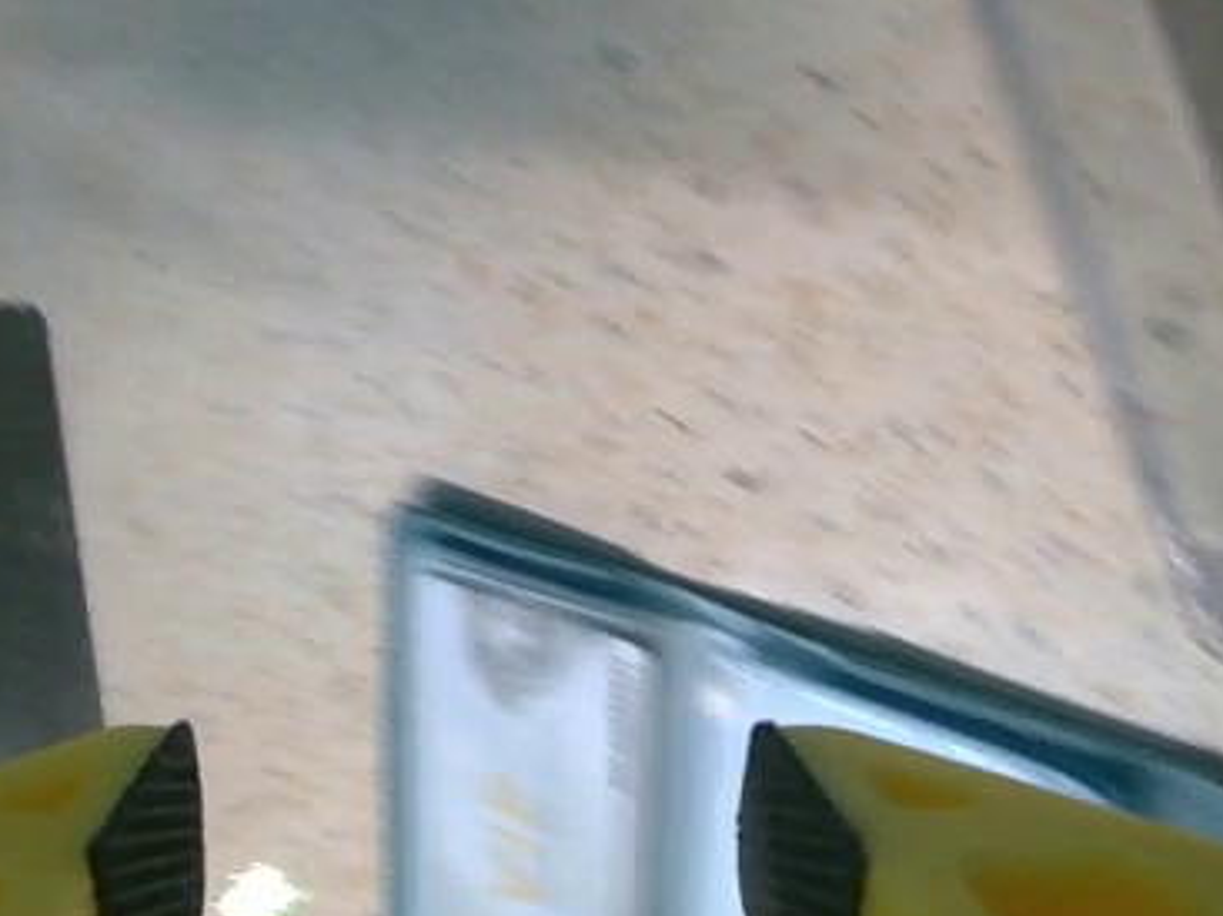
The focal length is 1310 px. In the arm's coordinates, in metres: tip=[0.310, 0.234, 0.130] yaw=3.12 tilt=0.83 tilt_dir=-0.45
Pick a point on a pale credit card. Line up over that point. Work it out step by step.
Pale credit card: pixel (526, 733)
Spot straight below the gripper: (1091, 463)
Gap right in the picture ≈ -0.093 m
Gap up in the picture ≈ -0.067 m
Picture right, in the arm's axes = (cos(yaw), sin(yaw)) = (cos(3.12), sin(3.12)) = (-1.000, 0.022)
Picture up, in the arm's axes = (-sin(yaw), cos(yaw)) = (-0.022, -1.000)
Move = gap right × picture right + gap up × picture up = -0.093 × (-1.000, 0.022) + (-0.067) × (-0.022, -1.000) = (0.094, 0.065) m
Target = tip + move = (0.310, 0.234) + (0.094, 0.065) = (0.404, 0.299) m
Distance to move = √(0.094² + 0.065²) = 0.114 m
Lined up before the move (within 0.02 m)? 0.114 ≥ 0.02, so no
